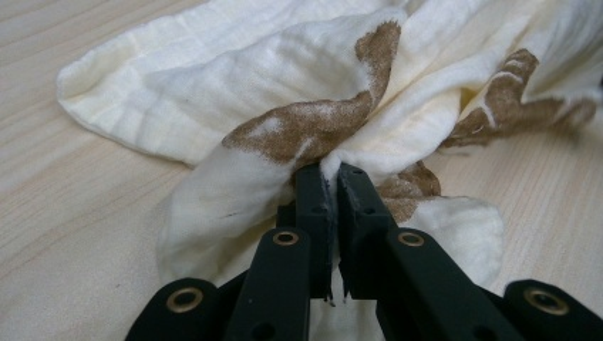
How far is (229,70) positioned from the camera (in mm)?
99

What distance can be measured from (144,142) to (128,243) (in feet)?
0.123

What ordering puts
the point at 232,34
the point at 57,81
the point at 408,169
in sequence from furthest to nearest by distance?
the point at 232,34 → the point at 57,81 → the point at 408,169

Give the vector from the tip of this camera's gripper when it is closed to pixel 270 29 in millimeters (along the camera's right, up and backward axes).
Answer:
(-25, 77, -42)

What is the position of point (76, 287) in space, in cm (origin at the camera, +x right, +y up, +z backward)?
(-6.8, -3.6, -9.2)

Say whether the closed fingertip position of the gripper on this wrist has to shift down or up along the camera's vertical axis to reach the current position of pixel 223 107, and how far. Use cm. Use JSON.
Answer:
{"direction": "up", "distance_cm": 2.7}

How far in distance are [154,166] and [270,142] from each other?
0.188 feet

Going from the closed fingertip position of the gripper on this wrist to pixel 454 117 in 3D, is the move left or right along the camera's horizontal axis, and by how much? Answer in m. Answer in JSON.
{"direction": "right", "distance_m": 0.036}

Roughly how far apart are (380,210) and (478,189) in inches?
3.15

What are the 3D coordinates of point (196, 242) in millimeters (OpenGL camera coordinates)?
(-27, -19, -80)

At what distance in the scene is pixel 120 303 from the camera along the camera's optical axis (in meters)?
0.092

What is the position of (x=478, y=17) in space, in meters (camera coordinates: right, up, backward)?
(0.060, 0.051, -0.103)

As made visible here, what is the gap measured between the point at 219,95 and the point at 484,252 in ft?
0.285

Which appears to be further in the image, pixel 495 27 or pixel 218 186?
pixel 495 27

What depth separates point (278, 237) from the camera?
6.8 centimetres

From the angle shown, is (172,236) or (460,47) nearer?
(172,236)

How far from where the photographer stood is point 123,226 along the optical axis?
0.102 meters

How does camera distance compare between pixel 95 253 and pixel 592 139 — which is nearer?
pixel 95 253

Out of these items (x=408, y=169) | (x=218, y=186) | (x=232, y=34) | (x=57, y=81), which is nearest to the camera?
(x=218, y=186)

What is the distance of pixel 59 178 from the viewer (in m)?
0.106

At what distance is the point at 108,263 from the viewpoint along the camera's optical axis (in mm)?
97

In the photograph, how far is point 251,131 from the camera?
0.261ft

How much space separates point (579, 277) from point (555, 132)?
71mm

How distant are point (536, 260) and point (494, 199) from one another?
0.088 feet

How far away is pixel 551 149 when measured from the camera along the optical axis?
5.71 inches

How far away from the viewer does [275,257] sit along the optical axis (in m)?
0.063

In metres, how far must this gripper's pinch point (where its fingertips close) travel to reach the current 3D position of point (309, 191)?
0.033
